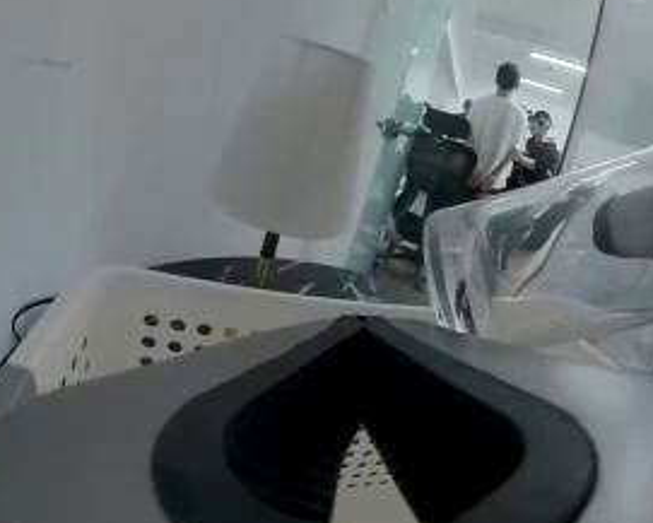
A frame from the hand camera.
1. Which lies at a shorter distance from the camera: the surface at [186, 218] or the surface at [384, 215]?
The surface at [186, 218].
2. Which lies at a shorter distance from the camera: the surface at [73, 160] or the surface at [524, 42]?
The surface at [73, 160].
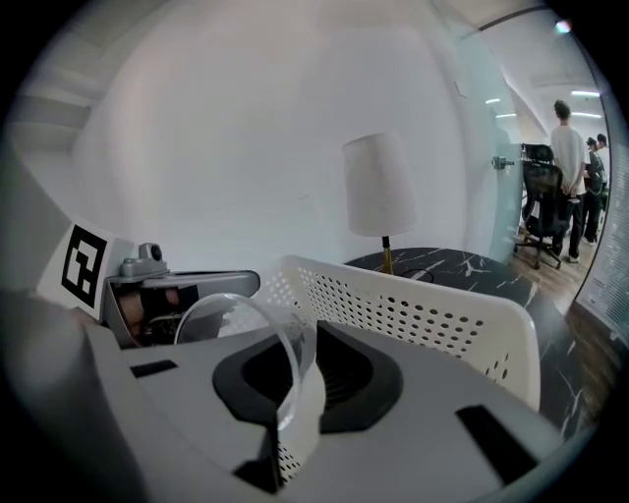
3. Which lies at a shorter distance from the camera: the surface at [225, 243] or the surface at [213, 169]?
The surface at [213, 169].
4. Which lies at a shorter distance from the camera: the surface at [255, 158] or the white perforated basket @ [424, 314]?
The white perforated basket @ [424, 314].
